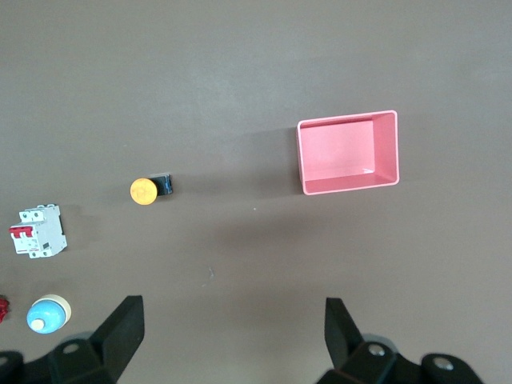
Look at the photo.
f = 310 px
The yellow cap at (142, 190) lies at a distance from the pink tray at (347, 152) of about 13.0 inches.
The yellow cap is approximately 1.5 inches in width.
